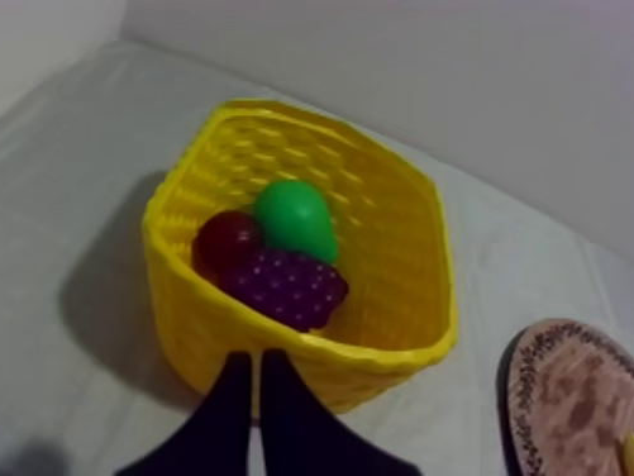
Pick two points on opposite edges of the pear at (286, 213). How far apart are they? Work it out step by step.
Physical size ≈ 6.3 cm
Edges: (255, 203), (333, 228)
Size in the image = √((333 − 255)² + (228 − 203)²) = 82 px
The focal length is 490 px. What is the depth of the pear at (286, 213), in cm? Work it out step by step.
Depth = focal length × physical size ÷ size in the image = 490 × 6.3 ÷ 82 = 37.6 cm
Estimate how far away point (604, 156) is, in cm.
52.5
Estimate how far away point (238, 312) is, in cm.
20.9
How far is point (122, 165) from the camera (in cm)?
44.1
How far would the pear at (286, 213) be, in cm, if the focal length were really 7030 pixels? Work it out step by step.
Depth = focal length × physical size ÷ size in the image = 7030 × 6.3 ÷ 82 = 540.1 cm
